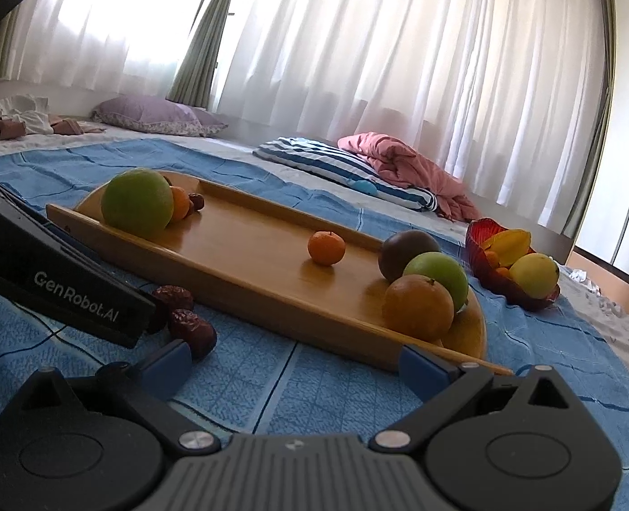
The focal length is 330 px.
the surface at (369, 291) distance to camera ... 31.0 cm
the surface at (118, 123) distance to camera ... 117.2 cm
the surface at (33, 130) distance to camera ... 59.4 cm
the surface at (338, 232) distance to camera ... 44.0 cm
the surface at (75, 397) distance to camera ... 6.0 cm
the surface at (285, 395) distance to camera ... 15.8 cm
